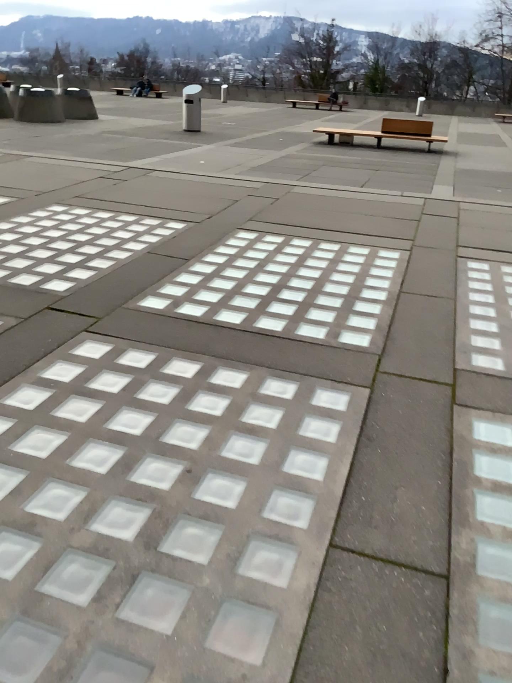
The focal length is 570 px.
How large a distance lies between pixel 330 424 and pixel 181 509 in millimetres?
855

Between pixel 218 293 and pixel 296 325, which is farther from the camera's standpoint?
pixel 218 293

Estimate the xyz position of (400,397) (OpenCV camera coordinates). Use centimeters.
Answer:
(73, 32, 286)

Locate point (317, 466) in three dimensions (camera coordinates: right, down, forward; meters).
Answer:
(0.26, 0.54, 2.33)

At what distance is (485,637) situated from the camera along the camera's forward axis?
1645mm

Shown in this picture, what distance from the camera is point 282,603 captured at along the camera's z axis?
5.61 feet

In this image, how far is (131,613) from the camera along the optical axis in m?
1.66

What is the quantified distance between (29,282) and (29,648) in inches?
117

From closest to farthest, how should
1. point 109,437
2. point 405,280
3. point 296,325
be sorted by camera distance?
point 109,437
point 296,325
point 405,280

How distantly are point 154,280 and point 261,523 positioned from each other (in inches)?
99.4

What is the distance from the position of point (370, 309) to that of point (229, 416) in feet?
5.34

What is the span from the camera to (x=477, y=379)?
3025mm

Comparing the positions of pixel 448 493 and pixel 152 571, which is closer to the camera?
pixel 152 571

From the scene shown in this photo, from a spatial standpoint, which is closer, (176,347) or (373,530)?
(373,530)

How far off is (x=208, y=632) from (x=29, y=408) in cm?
142

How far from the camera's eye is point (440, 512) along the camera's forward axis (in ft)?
6.90

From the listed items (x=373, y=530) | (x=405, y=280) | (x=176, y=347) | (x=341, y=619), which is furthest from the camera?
(x=405, y=280)

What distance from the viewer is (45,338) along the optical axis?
10.7 feet

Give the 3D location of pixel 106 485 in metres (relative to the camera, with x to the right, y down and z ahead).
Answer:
(-0.56, 0.57, 2.15)

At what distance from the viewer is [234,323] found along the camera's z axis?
357cm

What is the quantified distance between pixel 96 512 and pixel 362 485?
1006mm

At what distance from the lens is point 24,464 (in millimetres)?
2232

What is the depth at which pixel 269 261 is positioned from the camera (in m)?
4.65
